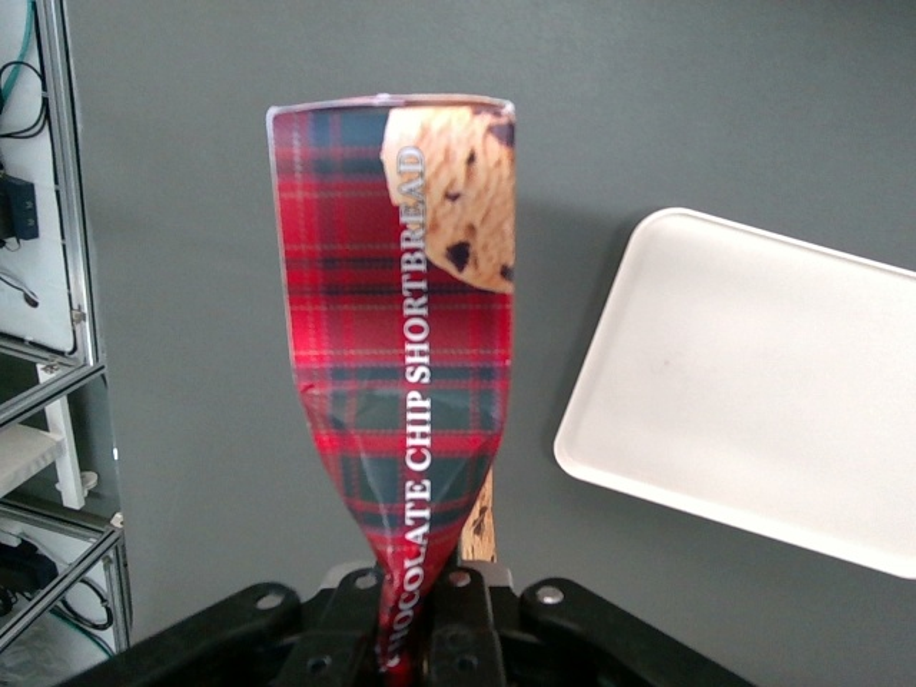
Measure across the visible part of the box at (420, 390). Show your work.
True size ≈ 4.0 cm
Opposite edges: (298, 390), (508, 390)
Size in pixels = 508 − 298 = 210 px
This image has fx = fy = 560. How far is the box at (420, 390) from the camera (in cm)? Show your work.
Distance = focal length × true size ÷ size in pixels = 560 × 4.0 ÷ 210 = 10.7 cm
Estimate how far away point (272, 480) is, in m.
0.60
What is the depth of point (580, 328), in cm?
48.7
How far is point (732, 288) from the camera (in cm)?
45.2
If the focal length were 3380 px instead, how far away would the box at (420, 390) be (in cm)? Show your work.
Distance = focal length × true size ÷ size in pixels = 3380 × 4.0 ÷ 210 = 64.4 cm
